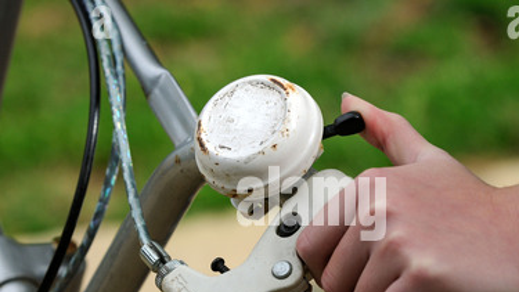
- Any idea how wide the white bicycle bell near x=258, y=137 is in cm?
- 5.7 cm
